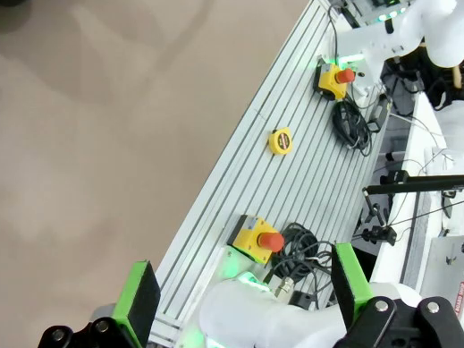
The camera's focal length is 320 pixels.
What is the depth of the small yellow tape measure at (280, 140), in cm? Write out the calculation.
Physical size ≈ 5.8 cm
Edges: (280, 129), (280, 154)
Size in pixels = 154 - 129 = 25 px
Depth = focal length * physical size / size in pixels = 320 * 5.8 / 25 = 74.2 cm
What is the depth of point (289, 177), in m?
0.783
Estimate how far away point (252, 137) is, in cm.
71.7
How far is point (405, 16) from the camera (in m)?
0.721
